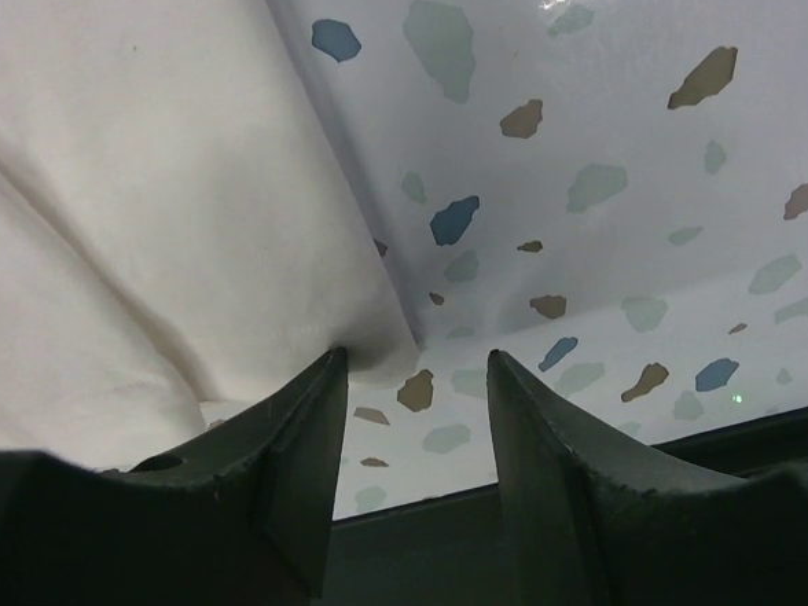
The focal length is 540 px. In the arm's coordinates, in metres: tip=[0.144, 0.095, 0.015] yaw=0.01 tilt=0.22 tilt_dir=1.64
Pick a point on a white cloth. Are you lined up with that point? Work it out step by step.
White cloth: at (140, 106)
Going straight down, the gripper lands at: (417, 334)
Gap right in the image ≈ -0.059 m
Gap up in the image ≈ 0.069 m
Image right, in the arm's axes = (cos(yaw), sin(yaw)) = (cos(0.01), sin(0.01)) = (1.000, 0.010)
Image up, in the arm's axes = (-sin(yaw), cos(yaw)) = (-0.010, 1.000)
Move = gap right · image right + gap up · image up = -0.059 · (1.000, 0.010) + 0.069 · (-0.010, 1.000) = (-0.060, 0.068) m
Goal = tip + move = (0.144, 0.095) + (-0.060, 0.068) = (0.084, 0.163) m
Length of the move = √((-0.060)² + 0.068²) = 0.091 m
Lined up (within 0.02 m)? 0.091 ≥ 0.02, so no
